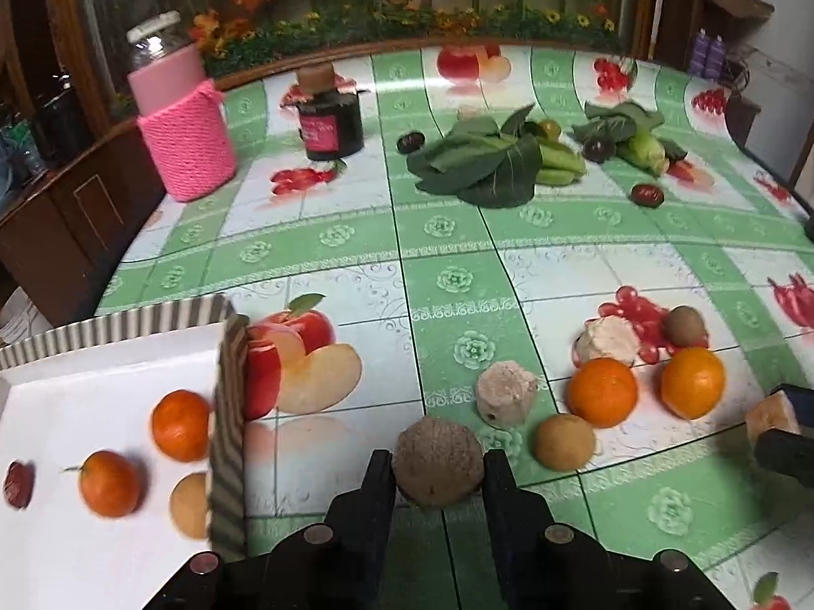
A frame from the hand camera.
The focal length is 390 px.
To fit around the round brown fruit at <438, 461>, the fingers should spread 1.0 inches.
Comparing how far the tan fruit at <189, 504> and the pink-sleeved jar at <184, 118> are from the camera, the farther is the pink-sleeved jar.
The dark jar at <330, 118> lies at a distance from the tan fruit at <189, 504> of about 11.9 inches.
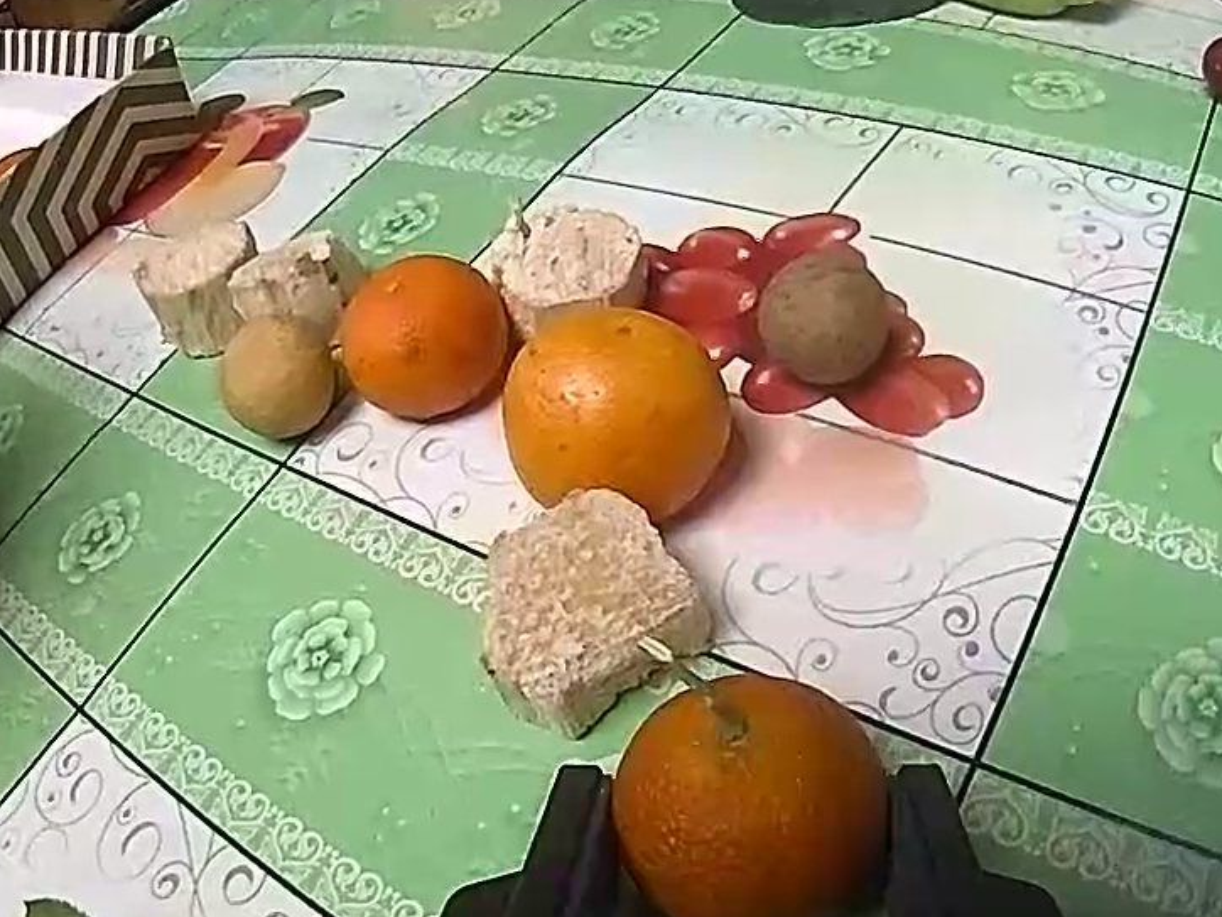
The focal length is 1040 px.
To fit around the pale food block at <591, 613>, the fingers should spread 1.1 inches.
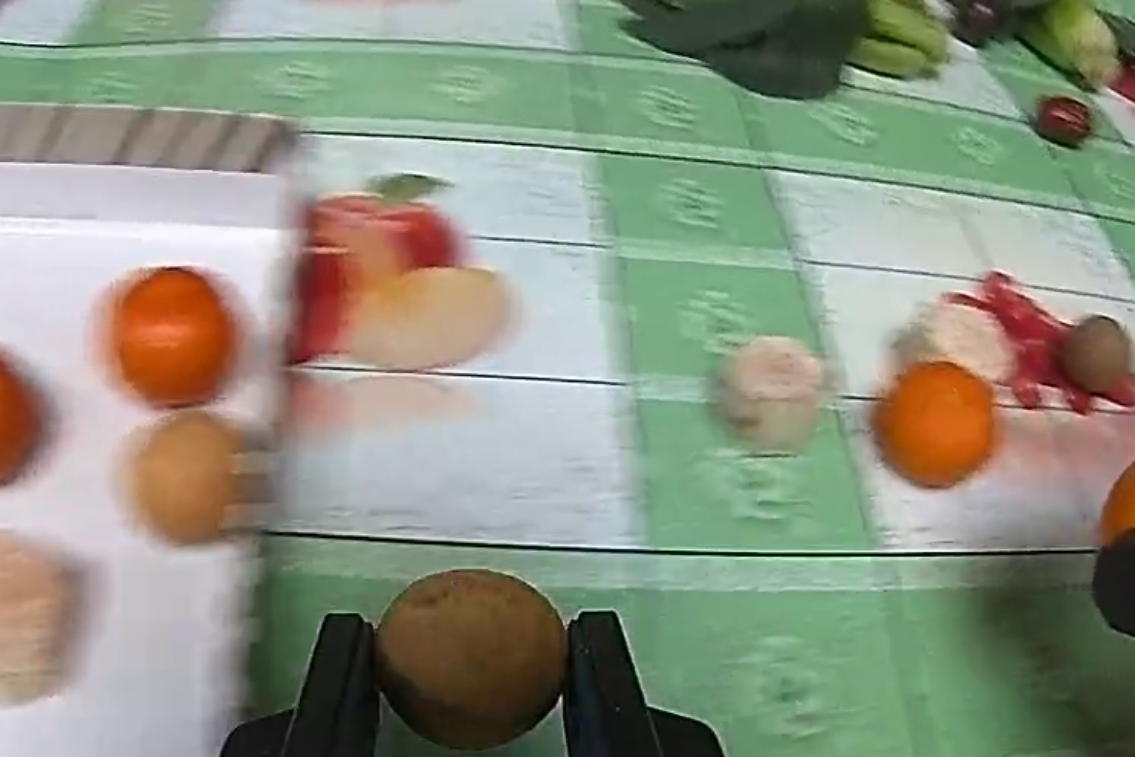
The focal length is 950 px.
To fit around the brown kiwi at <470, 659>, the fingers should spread 0.9 inches.
